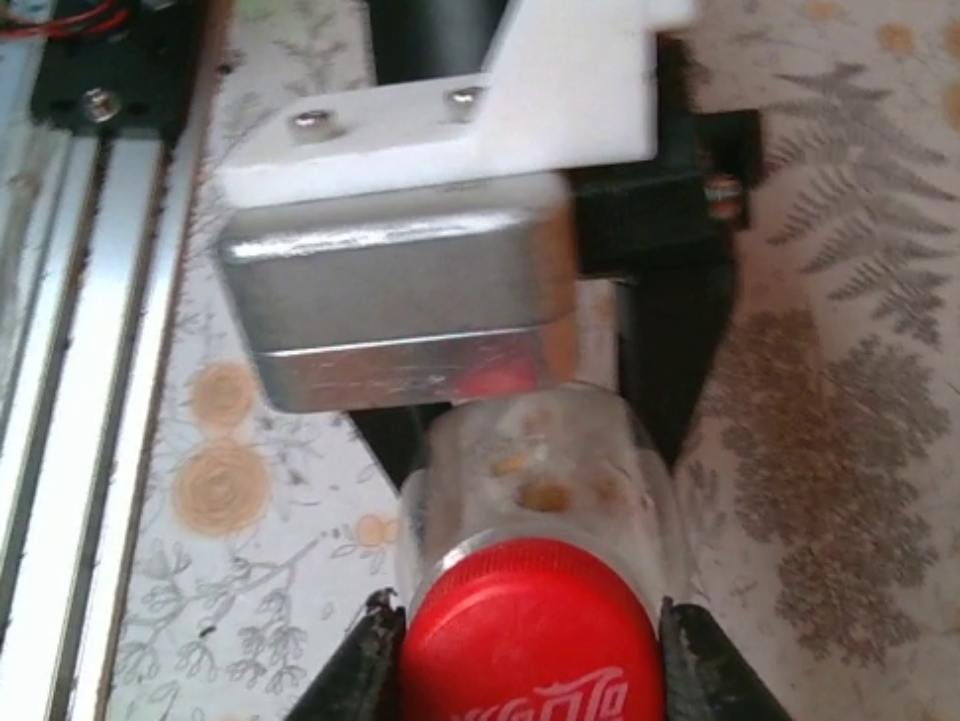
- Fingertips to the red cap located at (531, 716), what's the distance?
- 16 millimetres
